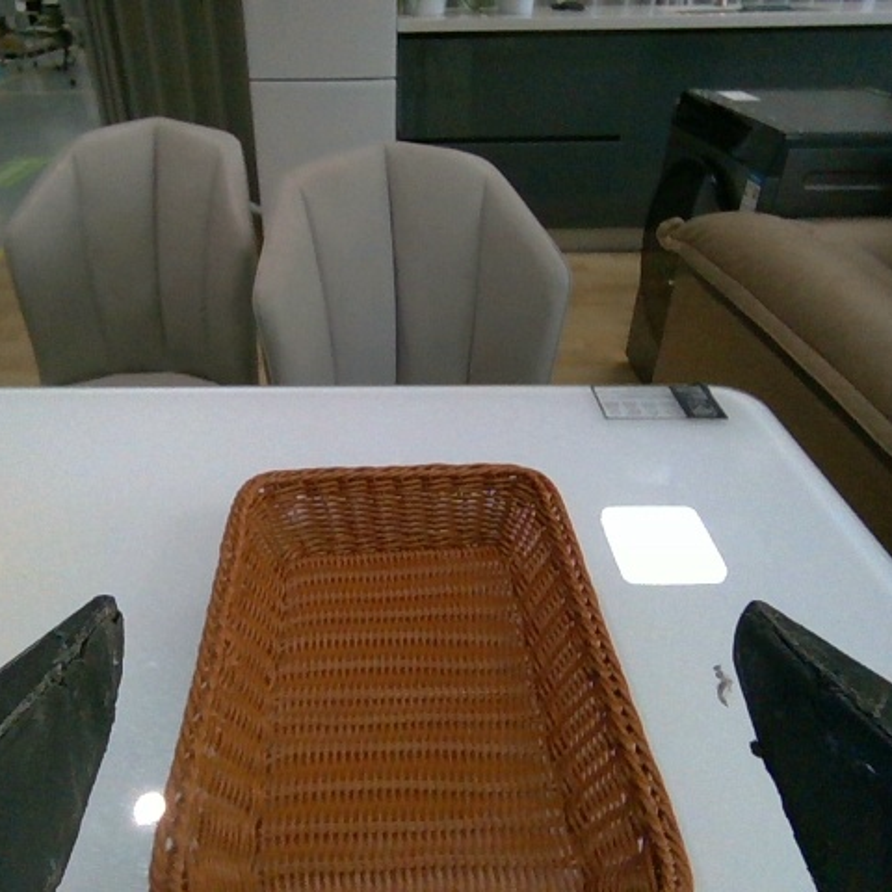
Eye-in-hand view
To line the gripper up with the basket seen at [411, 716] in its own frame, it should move 1.9 cm to the right and 30.2 cm down.
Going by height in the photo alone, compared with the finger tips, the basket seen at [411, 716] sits lower.
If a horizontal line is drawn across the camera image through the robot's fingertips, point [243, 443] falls above it.
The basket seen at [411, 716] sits 38.7 cm from the gripper's fingertips.
